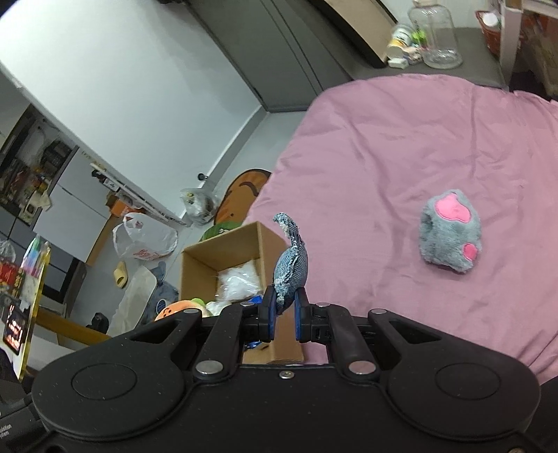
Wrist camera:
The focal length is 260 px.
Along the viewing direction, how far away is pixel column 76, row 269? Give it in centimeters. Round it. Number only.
214
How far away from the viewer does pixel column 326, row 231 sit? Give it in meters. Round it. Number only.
0.41
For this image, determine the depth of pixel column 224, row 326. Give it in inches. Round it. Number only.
3
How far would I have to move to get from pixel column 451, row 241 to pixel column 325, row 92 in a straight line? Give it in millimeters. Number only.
514
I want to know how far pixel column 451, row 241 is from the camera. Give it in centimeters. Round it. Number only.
25
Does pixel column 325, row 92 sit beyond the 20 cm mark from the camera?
Yep.
